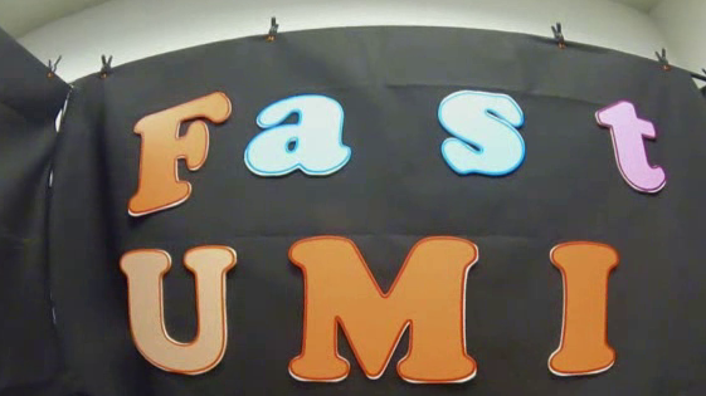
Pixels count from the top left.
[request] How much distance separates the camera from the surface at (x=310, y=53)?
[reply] approximately 100.3 cm
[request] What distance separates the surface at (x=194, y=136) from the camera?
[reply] approximately 95.9 cm
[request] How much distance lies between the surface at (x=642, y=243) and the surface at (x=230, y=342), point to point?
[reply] approximately 90.4 cm
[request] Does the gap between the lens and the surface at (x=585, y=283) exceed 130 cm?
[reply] no
